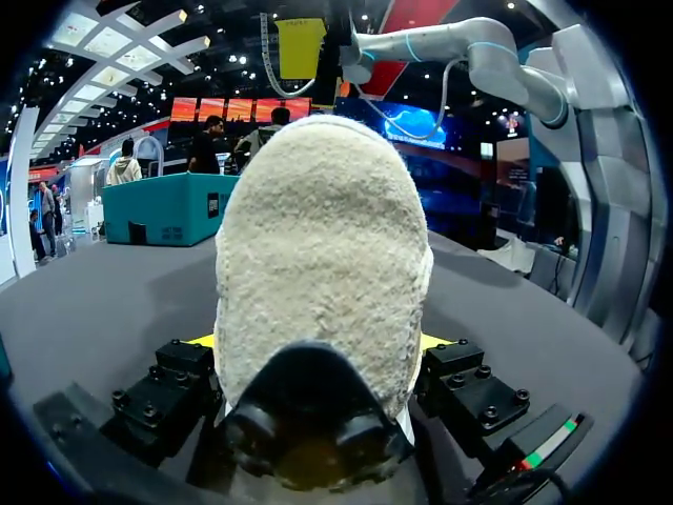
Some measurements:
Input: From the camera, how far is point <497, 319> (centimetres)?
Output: 17.4 centimetres
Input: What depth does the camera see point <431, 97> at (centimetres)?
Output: 385.1 centimetres
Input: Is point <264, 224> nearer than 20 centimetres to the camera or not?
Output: yes
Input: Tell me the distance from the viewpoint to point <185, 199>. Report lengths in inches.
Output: 13.3 inches
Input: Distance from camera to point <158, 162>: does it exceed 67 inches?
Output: yes
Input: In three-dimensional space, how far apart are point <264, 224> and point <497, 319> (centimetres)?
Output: 23.6 centimetres
